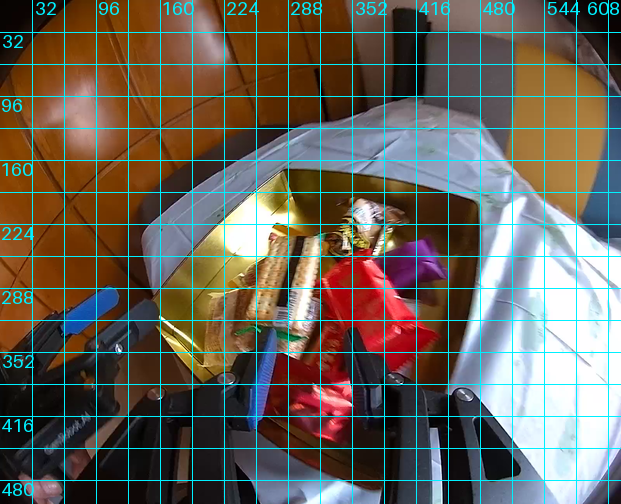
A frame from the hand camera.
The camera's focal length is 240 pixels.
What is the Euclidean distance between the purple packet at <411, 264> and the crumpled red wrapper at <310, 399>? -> Roughly 134 mm.
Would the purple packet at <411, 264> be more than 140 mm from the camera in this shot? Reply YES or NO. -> YES
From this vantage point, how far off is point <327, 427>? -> 132 mm.
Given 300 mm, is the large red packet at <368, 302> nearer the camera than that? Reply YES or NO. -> YES
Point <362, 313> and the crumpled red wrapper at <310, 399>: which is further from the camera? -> Point <362, 313>.
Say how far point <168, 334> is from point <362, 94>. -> About 1474 mm, straight-line.
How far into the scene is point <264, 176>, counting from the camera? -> 435 mm or so.
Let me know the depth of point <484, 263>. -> 208 mm from the camera.
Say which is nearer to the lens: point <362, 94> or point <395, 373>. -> I'd say point <395, 373>.
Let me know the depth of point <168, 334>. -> Somewhere near 230 mm.
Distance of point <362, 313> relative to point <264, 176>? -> Around 365 mm.
